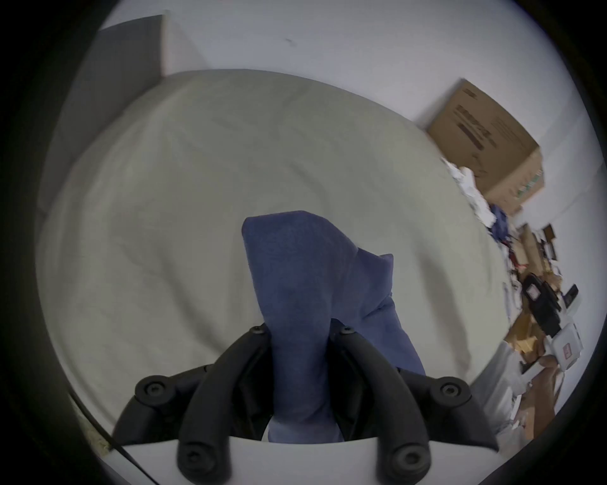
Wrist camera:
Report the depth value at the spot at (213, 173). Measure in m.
0.238 metres.
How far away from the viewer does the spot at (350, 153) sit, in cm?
Maybe 35.9 centimetres.
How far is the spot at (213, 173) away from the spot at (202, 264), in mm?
It comes to 143 millimetres.
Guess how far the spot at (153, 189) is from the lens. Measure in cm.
Roughly 19.9 centimetres.
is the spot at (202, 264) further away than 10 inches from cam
no
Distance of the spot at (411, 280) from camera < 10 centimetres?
no
